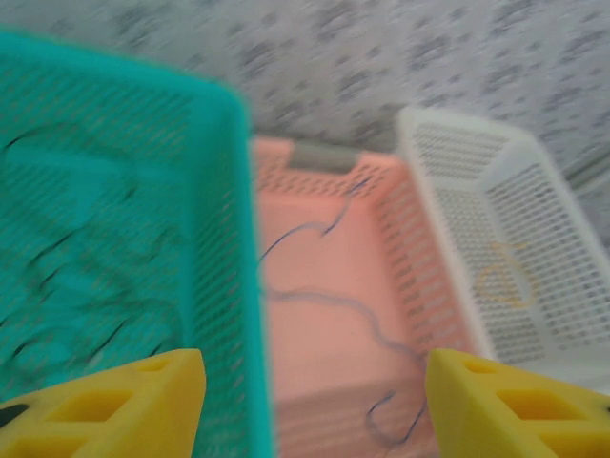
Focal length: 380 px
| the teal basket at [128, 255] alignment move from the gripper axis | 16.7 centimetres left, then 9.3 centimetres down |
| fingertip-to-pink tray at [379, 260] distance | 36.4 centimetres |
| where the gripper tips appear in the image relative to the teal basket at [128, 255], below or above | below |
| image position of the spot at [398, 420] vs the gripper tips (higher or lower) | lower |
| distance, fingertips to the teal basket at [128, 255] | 29.2 centimetres |
